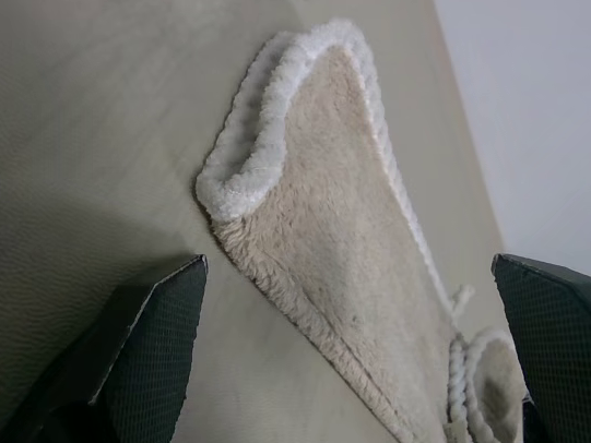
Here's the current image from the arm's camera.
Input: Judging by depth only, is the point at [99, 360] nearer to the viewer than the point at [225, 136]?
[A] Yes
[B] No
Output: [A]
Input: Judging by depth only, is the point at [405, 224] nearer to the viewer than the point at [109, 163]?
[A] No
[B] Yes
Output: [A]
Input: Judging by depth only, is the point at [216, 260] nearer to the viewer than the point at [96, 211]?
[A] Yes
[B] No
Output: [B]
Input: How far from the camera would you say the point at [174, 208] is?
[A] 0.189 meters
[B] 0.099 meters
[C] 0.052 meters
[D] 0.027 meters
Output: [B]
